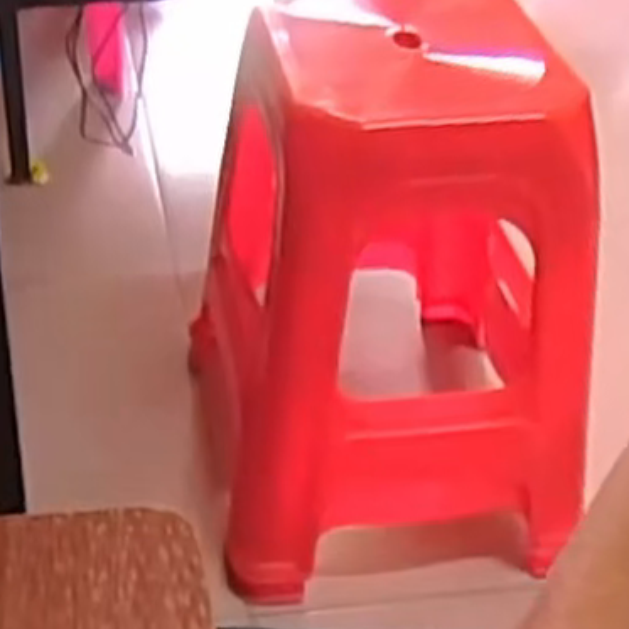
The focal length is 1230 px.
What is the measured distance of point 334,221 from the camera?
3.367 ft

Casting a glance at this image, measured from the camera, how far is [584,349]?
45.31 inches

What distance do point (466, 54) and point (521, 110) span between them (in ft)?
0.262

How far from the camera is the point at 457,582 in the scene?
1.233 m

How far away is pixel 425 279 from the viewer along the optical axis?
1.540 m

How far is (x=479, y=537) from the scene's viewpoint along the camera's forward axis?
47.90 inches

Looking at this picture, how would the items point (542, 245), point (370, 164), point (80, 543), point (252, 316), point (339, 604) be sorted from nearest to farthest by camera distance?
point (80, 543)
point (370, 164)
point (542, 245)
point (339, 604)
point (252, 316)

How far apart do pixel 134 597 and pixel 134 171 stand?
1.465 meters

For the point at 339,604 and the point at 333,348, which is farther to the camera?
the point at 339,604

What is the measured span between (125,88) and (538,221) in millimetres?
1275

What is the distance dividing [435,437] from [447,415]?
0.026m

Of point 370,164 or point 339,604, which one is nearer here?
point 370,164

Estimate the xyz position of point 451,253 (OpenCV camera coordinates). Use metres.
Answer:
(0.166, -0.075, 1.523)

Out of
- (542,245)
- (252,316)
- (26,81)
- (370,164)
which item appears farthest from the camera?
(26,81)

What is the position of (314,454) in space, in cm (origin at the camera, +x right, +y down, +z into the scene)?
(-0.1, 12.7, 114.2)

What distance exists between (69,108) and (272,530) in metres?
0.850

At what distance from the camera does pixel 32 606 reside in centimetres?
53.8

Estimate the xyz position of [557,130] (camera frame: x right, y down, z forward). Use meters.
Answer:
(0.201, -0.153, 1.032)

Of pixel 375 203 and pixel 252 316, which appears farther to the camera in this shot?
pixel 252 316

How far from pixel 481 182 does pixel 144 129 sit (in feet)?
4.230

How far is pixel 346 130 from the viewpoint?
0.977m

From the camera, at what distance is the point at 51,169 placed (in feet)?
6.086

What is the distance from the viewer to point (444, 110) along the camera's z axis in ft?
3.292
